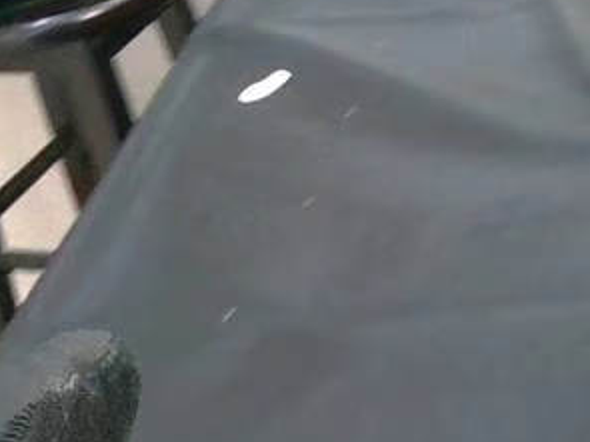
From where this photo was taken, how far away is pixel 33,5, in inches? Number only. 23.4
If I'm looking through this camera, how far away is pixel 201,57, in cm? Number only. 39.8
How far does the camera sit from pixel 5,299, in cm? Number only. 75.3
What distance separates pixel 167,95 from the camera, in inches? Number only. 14.4
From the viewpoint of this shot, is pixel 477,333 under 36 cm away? Yes
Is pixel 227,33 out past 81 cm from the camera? No
